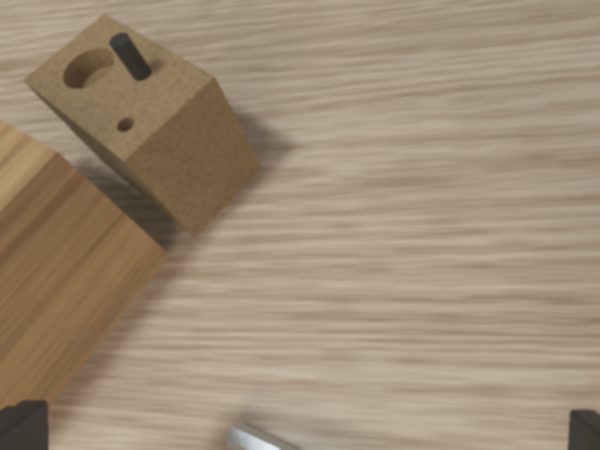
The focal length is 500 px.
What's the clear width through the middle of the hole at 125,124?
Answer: About 0.6 cm
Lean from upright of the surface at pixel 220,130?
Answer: About 0 deg
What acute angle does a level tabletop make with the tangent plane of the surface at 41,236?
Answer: About 90 deg
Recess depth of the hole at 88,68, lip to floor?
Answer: About 0.9 cm
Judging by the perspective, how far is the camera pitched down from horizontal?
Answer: About 58 deg
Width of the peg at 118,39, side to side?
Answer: About 0.7 cm
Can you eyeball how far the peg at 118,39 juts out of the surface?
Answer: About 1.5 cm
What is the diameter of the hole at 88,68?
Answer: About 2.0 cm
